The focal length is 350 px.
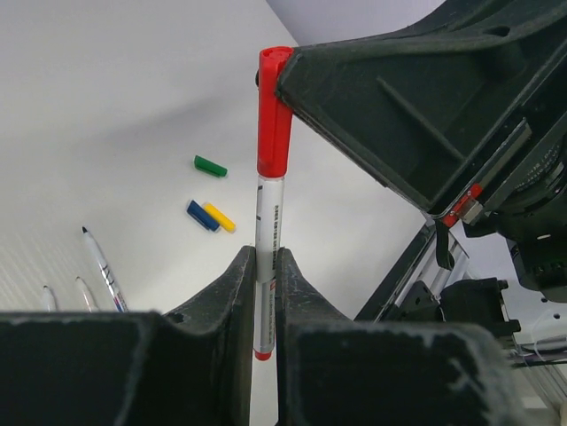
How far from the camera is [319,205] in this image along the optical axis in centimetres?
51.4

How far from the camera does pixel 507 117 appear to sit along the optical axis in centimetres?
13.1

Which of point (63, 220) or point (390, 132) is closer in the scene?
point (390, 132)

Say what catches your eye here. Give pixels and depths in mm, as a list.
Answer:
- red pen [267, 213]: 132 mm

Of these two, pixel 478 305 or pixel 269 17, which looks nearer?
pixel 478 305

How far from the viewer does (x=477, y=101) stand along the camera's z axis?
13.0 cm

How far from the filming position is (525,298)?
374mm

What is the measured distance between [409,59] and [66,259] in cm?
30.4

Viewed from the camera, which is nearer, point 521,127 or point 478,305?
point 521,127

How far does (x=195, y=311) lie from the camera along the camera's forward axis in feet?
0.27

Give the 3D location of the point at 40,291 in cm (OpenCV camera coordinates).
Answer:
(-19.4, 6.1, 27.5)

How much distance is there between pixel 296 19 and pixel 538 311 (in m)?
0.66

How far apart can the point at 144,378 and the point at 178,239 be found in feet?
1.11

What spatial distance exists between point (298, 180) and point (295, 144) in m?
0.07

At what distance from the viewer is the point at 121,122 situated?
38.3cm

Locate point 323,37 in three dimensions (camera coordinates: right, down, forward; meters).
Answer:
(0.083, -0.355, 0.691)

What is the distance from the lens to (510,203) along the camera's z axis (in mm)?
195

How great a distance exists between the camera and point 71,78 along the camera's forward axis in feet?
1.21
